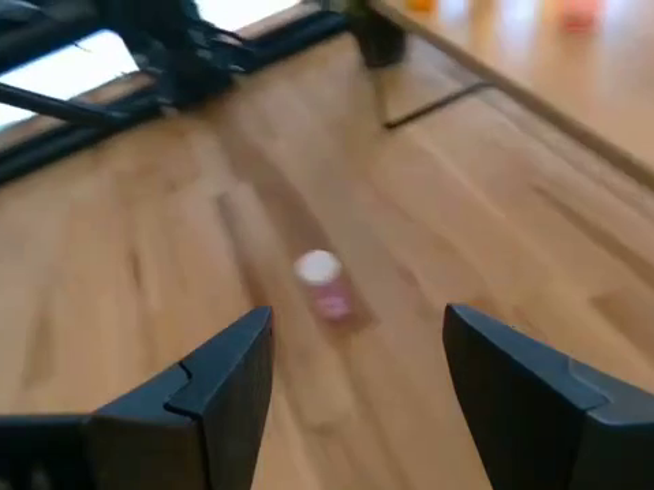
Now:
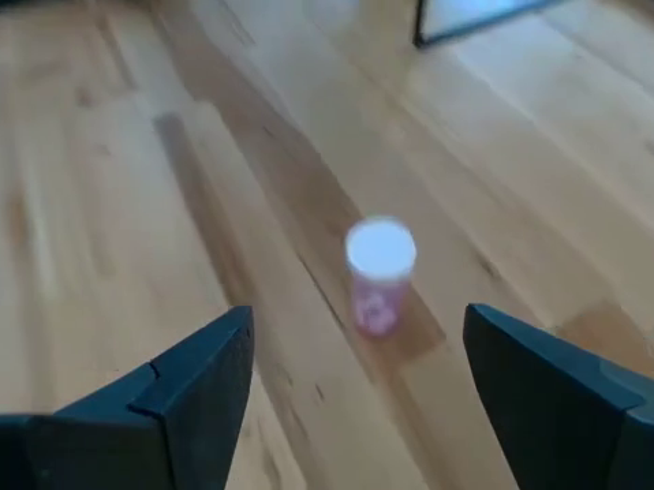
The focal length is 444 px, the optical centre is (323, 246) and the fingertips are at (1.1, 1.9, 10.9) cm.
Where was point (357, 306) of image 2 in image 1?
[320, 302]
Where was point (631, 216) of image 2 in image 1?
[511, 237]
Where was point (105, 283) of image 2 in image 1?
[185, 302]
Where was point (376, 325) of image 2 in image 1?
[334, 313]
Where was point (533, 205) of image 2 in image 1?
[445, 234]
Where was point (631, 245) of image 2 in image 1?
[506, 255]
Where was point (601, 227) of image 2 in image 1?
[488, 245]
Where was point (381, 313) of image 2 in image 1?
[338, 306]
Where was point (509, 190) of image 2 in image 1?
[431, 225]
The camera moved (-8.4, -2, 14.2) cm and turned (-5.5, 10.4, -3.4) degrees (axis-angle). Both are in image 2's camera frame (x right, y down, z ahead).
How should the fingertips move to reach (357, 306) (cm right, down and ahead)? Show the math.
Match in image 1: (320, 302)
Lens distortion: small
Without the rotation = (320, 302) rotated by (5.5, -10.4, 3.4) degrees = (237, 257)
Disparity in x = 237 - 357 = -120 px
Pixels from centre = 237 - 323 = -86 px
Depth = (focal length · move right - pixels from centre · move ahead) / disparity = (444 · (-8.4) - (-86) · 14.2) / (-120) = (-3729.6 - (-1221.2)) / (-120) = -2508.4 / (-120) = 20.9 cm
Right of the camera = (x - centre x) · depth / focal length = (357 - 323) · 20.9 / 444 = 1.6 cm
Down from the camera = (y - centre y) · depth / focal length = (306 - 246) · 20.9 / 444 = 2.8 cm
From the fingertips = (right, down, depth) - fingertips = (1.6, 2.8, 20.9) - (1.1, 1.9, 10.9) = (0.5, 0.9, 10.0) cm
Would the fingertips close on that exact spot? no
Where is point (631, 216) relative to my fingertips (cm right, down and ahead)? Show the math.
Match in image 1: (511, 237)
Lens distortion: small
Without the rotation = (511, 237) rotated by (5.5, -10.4, 3.4) degrees = (424, 204)
Disparity in x = 424 - 631 = -207 px
Pixels from centre = 424 - 323 = 101 px
Depth = (focal length · move right - pixels from centre · move ahead) / disparity = (444 · (-8.4) - 101 · 14.2) / (-207) = (-3729.6 - 1434.2) / (-207) = -5163.8 / (-207) = 24.9 cm
Right of the camera ≈ 17.5 cm
Down from the camera ≈ -1.7 cm
From the fingertips = (right, down, depth) - fingertips = (17.5, -1.7, 24.9) - (1.1, 1.9, 10.9) = (16.4, -3.6, 14.0) cm
Would the fingertips close on that exact spot? no
